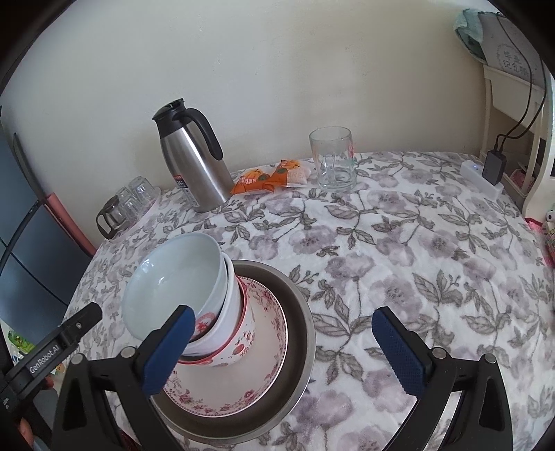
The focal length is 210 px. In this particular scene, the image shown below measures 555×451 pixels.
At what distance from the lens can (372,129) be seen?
18.27 inches

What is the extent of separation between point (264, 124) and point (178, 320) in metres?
0.550

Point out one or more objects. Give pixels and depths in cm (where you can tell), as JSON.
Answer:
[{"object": "glass mug", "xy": [332, 160]}, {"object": "round metal pan", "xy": [301, 329], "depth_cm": 19.9}, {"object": "glass pot", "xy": [115, 215]}, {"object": "floral plate", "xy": [242, 378], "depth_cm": 19.5}, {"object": "power strip", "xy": [478, 178]}, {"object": "steel thermos jug", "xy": [194, 156], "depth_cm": 40.7}]

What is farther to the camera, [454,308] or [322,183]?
[322,183]

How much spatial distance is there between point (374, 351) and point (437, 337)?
84 millimetres

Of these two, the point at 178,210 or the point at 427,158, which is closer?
the point at 427,158

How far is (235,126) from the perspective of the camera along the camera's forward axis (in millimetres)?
518

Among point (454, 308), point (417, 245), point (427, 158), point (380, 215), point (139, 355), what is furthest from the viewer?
point (427, 158)

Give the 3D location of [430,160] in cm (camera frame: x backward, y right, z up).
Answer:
(-40.0, 36.8, 20.7)

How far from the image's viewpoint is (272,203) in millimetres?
414

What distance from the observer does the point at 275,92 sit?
17.11 inches

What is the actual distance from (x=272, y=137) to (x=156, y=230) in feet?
1.353

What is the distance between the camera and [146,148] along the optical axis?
1.909ft

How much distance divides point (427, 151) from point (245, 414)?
2.252 feet

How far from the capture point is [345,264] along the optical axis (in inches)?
11.73

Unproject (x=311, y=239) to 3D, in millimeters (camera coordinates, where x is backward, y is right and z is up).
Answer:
(-347, 49, 8)

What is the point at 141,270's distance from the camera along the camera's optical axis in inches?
7.33

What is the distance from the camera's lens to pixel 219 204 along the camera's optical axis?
1.621 ft
